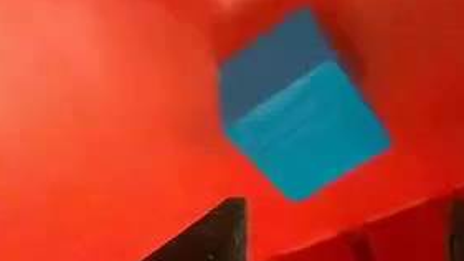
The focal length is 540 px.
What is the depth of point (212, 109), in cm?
16.0
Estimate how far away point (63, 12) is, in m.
0.135
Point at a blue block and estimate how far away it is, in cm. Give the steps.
Pixel: (304, 128)
Endpoints: (251, 44), (335, 179)
Apparent size = √((335 - 251)² + (179 - 44)²) = 159 px
Physical size ≈ 4.4 cm
Distance from the camera = focal length · physical size / apparent size = 540 · 4.4 / 159 = 14.9 cm
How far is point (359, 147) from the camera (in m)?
0.146
